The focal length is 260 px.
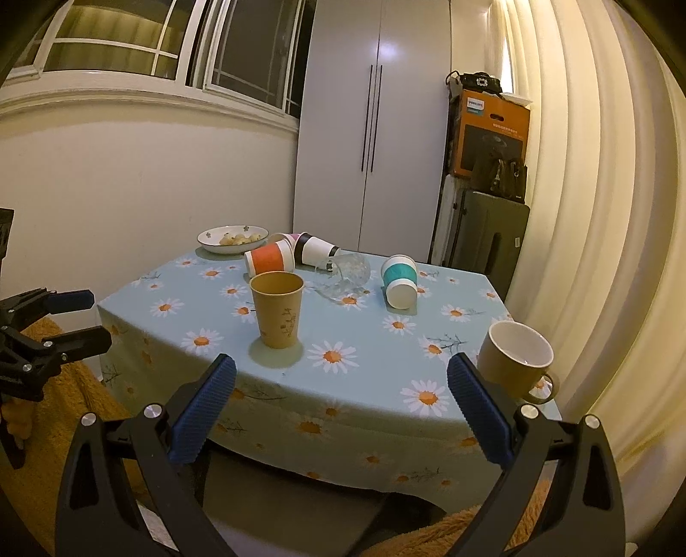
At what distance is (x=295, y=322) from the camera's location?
33.5cm

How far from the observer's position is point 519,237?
110.0 centimetres

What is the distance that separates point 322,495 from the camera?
463 millimetres

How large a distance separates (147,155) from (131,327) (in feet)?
2.080

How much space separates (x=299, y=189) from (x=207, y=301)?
1.547 meters

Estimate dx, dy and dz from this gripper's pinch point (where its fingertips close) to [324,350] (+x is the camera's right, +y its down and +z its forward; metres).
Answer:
(-0.022, 0.051, 0.214)

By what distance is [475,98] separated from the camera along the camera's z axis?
103.5 cm

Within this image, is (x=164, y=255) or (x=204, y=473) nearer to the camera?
(x=204, y=473)

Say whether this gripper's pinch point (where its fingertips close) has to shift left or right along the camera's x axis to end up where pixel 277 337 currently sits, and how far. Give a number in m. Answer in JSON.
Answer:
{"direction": "left", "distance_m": 0.082}

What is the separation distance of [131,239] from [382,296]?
2.575 ft

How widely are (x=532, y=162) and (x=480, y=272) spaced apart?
68.8 centimetres

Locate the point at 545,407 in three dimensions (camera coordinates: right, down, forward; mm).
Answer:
(271, 162, 240)

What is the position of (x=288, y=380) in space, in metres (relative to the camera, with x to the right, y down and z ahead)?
(-0.060, 0.111, 0.288)

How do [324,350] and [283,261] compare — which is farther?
[283,261]

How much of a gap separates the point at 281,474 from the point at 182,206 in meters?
0.956

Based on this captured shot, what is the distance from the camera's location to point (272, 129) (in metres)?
1.339

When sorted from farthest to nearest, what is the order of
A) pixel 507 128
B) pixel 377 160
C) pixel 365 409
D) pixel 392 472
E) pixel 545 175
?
pixel 377 160, pixel 507 128, pixel 545 175, pixel 392 472, pixel 365 409

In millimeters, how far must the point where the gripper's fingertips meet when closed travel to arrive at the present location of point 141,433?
98

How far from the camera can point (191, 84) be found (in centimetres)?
67.8

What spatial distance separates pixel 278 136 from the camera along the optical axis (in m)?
1.440

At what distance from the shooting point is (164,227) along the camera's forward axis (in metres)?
0.787

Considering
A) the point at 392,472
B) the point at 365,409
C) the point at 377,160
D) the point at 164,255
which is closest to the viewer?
the point at 365,409

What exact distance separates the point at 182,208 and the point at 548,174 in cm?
162.1

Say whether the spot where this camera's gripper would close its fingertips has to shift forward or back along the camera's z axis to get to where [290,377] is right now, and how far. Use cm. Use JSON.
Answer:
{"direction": "forward", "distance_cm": 16.3}

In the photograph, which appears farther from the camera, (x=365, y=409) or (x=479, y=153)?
(x=479, y=153)

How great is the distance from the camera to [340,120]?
153.0 cm

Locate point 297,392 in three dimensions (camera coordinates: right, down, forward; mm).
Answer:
(-48, 121, 277)
